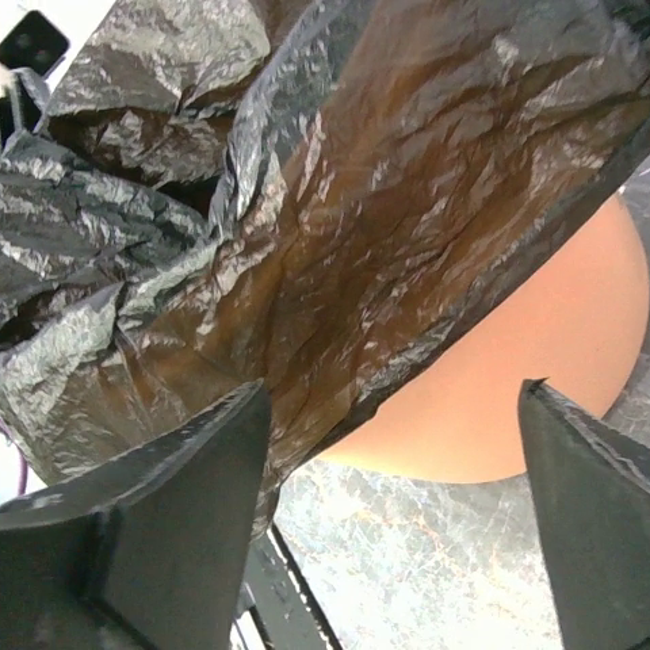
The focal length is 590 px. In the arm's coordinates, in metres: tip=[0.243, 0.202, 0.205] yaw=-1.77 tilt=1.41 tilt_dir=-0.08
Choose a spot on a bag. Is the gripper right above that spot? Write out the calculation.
Bag: at (304, 175)
Going straight down, the gripper lands at: (632, 511)
Gap right in the image ≈ 0.009 m (measured parallel to the ground, though from here the point appears left of the landing spot)
Gap up in the image ≈ 0.035 m
Image right, in the arm's axes = (cos(yaw), sin(yaw)) = (cos(-1.77), sin(-1.77)) = (-0.198, -0.980)
Image up, in the arm's axes = (-sin(yaw), cos(yaw)) = (0.980, -0.198)
Move = gap right × image right + gap up × image up = 0.009 × (-0.198, -0.980) + 0.035 × (0.980, -0.198) = (0.033, -0.016) m
Goal = tip + move = (0.243, 0.202) + (0.033, -0.016) = (0.276, 0.186) m
Distance to move = √(0.033² + (-0.016)²) = 0.037 m
Lined up (within 0.02 m)? 0.037 ≥ 0.02, so no
